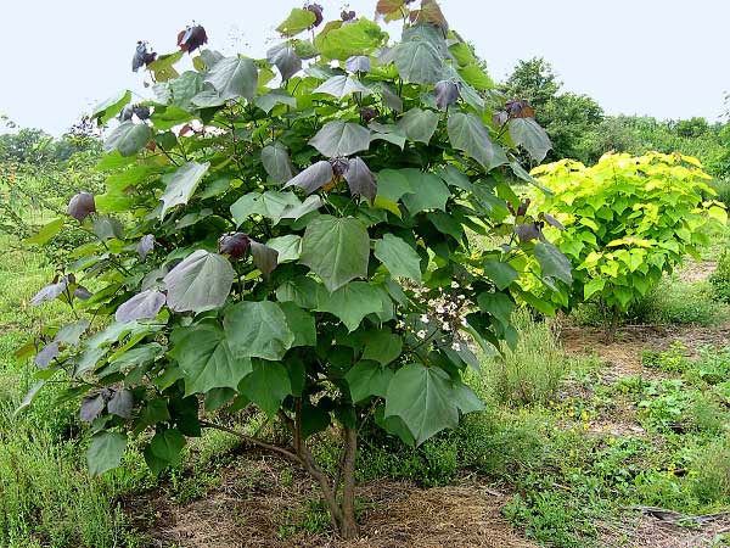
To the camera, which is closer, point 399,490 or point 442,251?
point 442,251

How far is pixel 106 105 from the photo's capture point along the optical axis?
1716 millimetres

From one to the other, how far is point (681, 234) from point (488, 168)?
3.46m

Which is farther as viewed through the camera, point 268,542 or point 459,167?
point 268,542

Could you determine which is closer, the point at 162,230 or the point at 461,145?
the point at 461,145

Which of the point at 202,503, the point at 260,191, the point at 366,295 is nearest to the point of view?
the point at 366,295

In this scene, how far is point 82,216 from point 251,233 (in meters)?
0.44

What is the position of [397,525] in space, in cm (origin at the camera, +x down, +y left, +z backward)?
(93, -12, -248)

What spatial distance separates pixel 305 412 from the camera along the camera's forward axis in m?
2.23

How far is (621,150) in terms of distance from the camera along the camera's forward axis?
1773 centimetres

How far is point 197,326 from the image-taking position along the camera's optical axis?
1597 mm

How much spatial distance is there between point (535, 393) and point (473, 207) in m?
2.08

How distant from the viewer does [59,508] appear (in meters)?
2.60

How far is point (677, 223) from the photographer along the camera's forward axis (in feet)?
15.4

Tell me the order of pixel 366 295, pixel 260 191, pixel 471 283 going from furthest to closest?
1. pixel 471 283
2. pixel 260 191
3. pixel 366 295

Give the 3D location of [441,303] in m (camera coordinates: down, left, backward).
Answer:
(0.10, -0.26, -2.27)

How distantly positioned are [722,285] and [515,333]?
15.7ft

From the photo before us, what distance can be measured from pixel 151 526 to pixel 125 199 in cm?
134

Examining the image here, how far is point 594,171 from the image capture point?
4.81 meters

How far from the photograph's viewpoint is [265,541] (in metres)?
2.43

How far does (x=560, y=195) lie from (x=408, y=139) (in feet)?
10.8

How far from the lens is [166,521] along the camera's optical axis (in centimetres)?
261

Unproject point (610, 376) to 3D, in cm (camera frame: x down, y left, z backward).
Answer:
(67, -159, -433)
